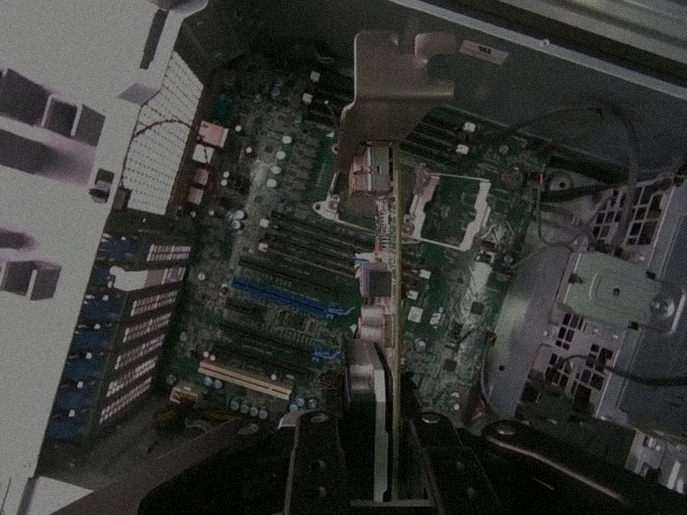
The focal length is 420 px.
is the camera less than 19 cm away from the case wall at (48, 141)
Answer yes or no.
no
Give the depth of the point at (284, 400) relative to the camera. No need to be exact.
around 39 cm
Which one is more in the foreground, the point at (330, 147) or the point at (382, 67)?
the point at (382, 67)
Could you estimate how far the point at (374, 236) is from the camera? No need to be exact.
around 38 cm
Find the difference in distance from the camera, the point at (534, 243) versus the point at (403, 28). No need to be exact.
around 11 cm
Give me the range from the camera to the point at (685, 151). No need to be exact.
around 32 cm
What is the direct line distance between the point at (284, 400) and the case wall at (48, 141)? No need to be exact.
around 33 cm
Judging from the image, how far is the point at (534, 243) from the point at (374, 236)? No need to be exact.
around 15 cm
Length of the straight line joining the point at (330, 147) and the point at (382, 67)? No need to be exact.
around 29 cm
